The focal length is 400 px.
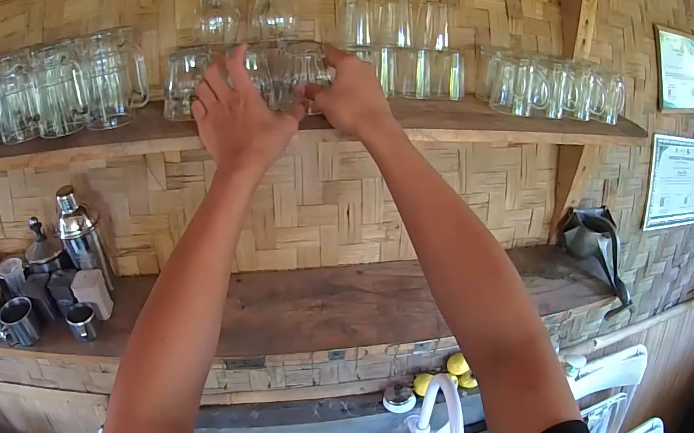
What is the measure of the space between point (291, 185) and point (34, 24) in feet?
1.820

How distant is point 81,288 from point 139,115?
28.4 cm

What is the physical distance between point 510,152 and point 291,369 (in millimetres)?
620

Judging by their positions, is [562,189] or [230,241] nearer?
[230,241]

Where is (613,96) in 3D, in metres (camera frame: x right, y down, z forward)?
(0.478, -0.203, 0.568)

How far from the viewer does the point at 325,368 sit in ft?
2.654

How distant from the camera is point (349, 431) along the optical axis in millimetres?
765

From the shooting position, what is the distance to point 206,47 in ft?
1.717

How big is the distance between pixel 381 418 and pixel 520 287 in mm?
600

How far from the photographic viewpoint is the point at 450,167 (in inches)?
27.77

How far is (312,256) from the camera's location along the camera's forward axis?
707mm

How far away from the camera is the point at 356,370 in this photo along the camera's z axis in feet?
2.698

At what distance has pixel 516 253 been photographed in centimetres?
76.3

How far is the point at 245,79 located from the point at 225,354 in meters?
0.372

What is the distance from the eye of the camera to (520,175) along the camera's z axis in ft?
2.403

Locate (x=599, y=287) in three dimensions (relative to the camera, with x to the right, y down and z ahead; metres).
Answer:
(0.497, 0.139, 0.659)

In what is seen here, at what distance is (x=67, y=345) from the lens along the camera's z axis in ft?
1.620

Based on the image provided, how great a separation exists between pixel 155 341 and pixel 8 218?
598 mm

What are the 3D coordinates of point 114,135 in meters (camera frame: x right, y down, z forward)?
(-0.291, -0.103, 0.434)
